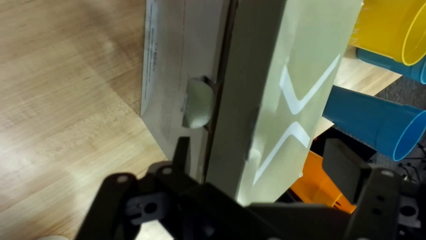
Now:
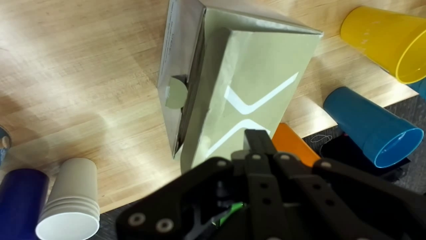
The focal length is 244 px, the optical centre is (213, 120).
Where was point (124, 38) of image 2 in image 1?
[90, 63]
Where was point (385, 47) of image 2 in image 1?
[383, 30]
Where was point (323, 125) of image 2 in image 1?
[319, 130]
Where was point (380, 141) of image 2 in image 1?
[394, 132]
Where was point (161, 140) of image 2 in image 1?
hidden
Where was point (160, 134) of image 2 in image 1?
hidden
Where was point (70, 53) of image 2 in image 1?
[15, 94]
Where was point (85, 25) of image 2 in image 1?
[34, 53]
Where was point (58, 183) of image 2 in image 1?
out of view
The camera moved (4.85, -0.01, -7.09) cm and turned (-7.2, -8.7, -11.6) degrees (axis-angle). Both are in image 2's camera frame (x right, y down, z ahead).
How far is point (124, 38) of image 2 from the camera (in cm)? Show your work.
Same point in image 1: (90, 63)
Lens distortion: small
With the camera's turn undone = (90, 63) rotated by (7.2, 8.7, 11.6) degrees = (146, 14)
Shift in y = 14 − 38 = -24 px
Pixels from centre = 14 − 120 = -106 px
Depth = (focal length × move down − pixels from centre × move ahead) ÷ shift = (244 × (-0.01) − (-106) × (-7.09)) ÷ (-24) = (-2.44 − 751.54) ÷ (-24) = -753.98 ÷ (-24) = 31.4 cm
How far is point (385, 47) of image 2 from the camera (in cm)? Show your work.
Same point in image 1: (383, 30)
Lens distortion: small
With the camera's turn undone = (383, 30) rotated by (7.2, 8.7, 11.6) degrees = (479, 26)
Shift in x = 479 − 385 = 94 px
Pixels from centre = 479 − 213 = 266 px
Depth = (focal length × move right − pixels from centre × move ahead) ÷ shift = (244 × 4.85 − 266 × (-7.09)) ÷ 94 = (1183.4 − (-1885.94)) ÷ 94 = 3069.34 ÷ 94 = 32.7 cm
